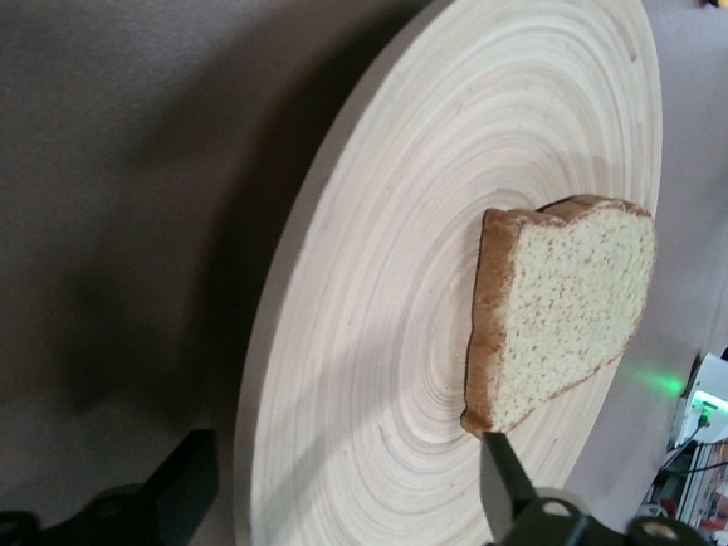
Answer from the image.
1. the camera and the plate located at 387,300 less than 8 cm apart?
No
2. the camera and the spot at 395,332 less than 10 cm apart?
No
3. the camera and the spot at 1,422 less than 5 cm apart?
No
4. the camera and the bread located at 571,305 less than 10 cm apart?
No
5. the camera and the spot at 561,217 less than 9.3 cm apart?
No
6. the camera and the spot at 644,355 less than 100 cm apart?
Yes
